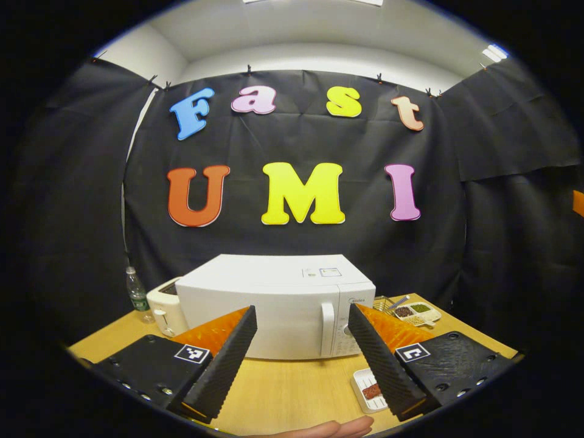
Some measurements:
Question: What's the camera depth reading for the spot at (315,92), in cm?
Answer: The spot at (315,92) sits 75.9 cm from the camera.

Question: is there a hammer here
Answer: no

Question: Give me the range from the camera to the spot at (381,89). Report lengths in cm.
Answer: The camera depth at the spot at (381,89) is 77.8 cm.

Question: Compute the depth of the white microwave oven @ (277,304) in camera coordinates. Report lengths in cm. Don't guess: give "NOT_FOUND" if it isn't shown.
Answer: From the viewpoint of this photo, the white microwave oven @ (277,304) is 30.1 cm away.

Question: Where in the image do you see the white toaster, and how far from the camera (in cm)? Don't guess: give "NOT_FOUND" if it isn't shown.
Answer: (165,304), 33.7 cm

